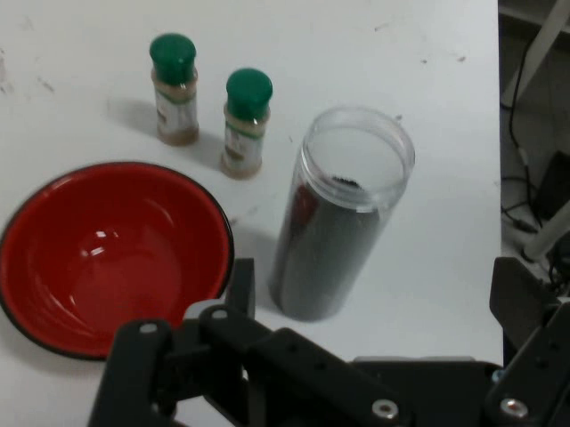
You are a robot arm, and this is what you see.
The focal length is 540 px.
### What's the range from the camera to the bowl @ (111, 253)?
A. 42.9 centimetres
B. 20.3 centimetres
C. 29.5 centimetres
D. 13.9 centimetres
A. 42.9 centimetres

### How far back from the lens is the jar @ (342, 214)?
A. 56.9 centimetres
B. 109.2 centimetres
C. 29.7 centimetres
C. 29.7 centimetres

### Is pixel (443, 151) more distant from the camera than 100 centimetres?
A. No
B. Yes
A. No

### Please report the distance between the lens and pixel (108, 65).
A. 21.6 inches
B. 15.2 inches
A. 21.6 inches

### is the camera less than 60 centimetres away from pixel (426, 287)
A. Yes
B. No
A. Yes

